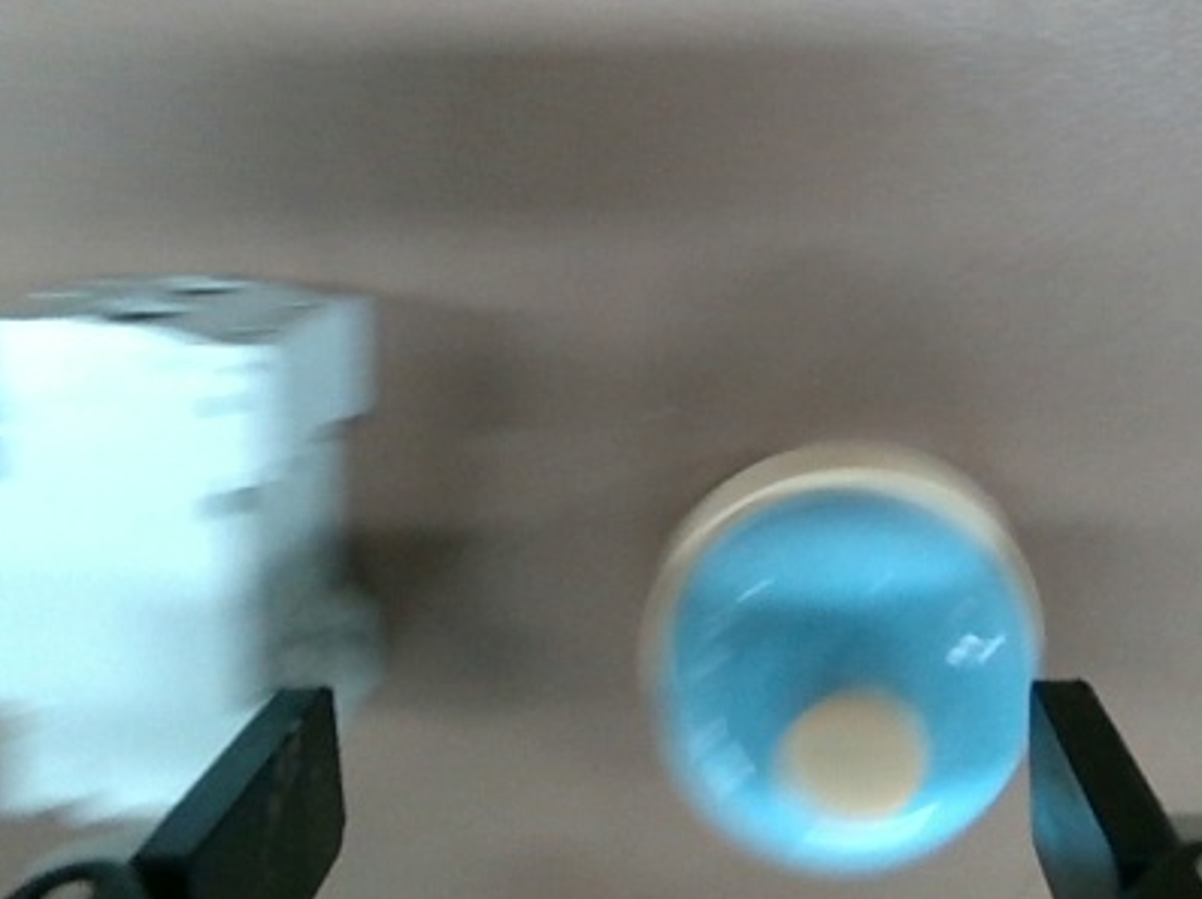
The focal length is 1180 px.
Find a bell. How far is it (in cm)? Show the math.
Position in the image: (846, 652)
Edges: (841, 443), (841, 873)
Span in pixels = 873 - 443 = 430 px
Physical span ≈ 6.6 cm
Distance from the camera = focal length * physical span / span in pixels = 1180 * 6.6 / 430 = 18.1 cm
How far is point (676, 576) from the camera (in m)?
0.184
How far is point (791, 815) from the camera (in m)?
0.173
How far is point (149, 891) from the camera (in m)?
0.109
